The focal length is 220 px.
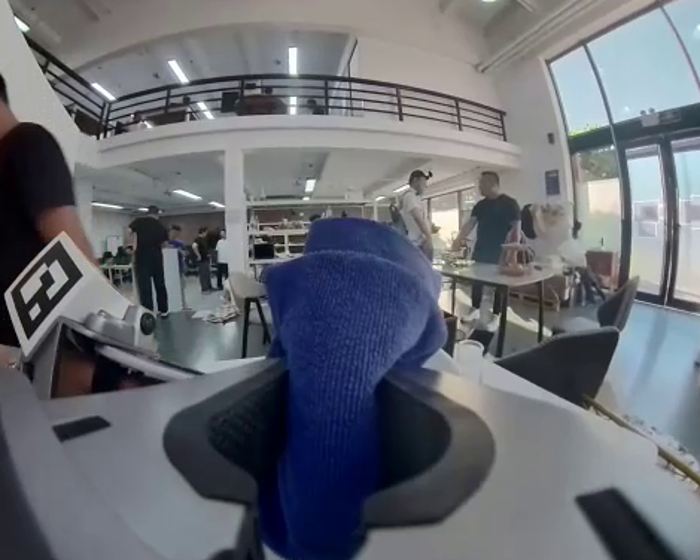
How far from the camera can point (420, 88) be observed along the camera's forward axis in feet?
10.465

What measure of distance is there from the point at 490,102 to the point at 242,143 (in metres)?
5.178

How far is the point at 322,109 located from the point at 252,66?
11.757 feet

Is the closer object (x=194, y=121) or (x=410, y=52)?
(x=194, y=121)

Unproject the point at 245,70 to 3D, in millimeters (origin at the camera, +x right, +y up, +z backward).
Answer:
(-2830, 5735, -4215)

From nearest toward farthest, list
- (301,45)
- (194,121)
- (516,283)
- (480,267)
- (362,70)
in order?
(516,283) < (480,267) < (194,121) < (362,70) < (301,45)

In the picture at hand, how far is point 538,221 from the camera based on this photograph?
327.2 cm

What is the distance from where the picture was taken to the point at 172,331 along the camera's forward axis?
248.2cm

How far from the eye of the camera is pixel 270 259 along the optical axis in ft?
10.436

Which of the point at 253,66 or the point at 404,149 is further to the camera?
the point at 253,66

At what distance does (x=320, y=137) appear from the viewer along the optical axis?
286.0 centimetres

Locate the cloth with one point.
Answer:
(344, 374)

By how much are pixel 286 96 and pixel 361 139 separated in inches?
61.74

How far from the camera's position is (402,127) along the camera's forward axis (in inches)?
118.95

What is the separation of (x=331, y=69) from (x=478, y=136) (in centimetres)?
439.1

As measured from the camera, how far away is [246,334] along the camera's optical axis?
5.666 feet

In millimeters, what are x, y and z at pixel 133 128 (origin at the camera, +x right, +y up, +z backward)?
(-4040, 2718, -2503)

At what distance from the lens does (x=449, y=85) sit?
3.386 metres
